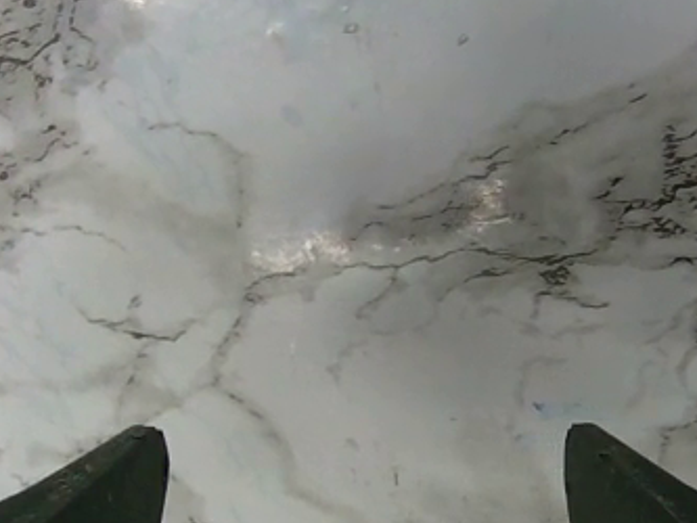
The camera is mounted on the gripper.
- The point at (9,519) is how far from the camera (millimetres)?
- 99 mm.
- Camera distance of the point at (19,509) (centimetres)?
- 10.3 cm.
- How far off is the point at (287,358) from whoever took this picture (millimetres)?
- 198 mm.
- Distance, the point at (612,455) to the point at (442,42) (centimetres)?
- 7.9 cm.
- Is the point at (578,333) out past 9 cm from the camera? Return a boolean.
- True
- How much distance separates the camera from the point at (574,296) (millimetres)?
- 164 mm.
